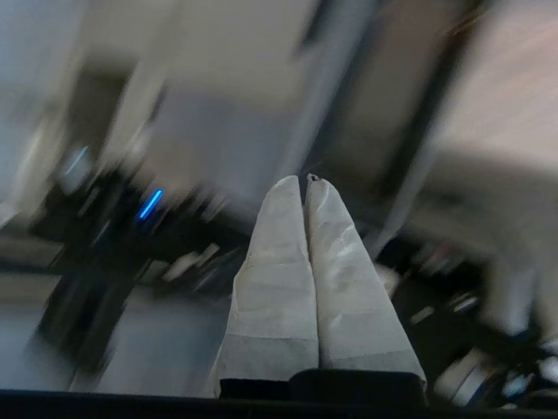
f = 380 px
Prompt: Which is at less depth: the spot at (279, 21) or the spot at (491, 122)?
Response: spot at (491, 122)

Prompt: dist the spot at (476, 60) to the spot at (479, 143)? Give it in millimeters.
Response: 111

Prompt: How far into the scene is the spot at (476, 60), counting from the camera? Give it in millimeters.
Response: 500

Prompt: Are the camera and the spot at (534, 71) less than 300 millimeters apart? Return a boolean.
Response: False

